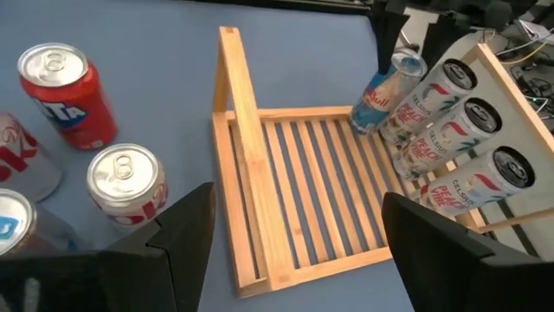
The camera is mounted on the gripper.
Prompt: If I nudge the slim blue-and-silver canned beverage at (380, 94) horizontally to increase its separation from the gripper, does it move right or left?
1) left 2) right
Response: 2) right

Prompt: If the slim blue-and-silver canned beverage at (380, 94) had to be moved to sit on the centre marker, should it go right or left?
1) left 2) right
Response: 1) left

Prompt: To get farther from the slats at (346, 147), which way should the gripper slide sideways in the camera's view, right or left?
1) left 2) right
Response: 1) left

